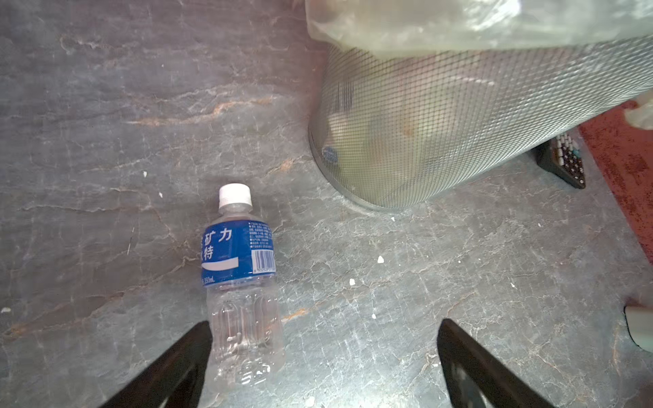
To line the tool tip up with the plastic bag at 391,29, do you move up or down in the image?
up
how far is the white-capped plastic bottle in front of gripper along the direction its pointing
about 3.3 inches
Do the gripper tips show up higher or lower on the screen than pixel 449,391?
higher
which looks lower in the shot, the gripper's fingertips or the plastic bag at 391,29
the gripper's fingertips
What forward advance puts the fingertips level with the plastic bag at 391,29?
about 2.2 inches
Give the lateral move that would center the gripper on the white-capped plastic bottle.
2.7 inches to the left
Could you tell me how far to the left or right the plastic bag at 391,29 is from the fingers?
1.1 inches to the right
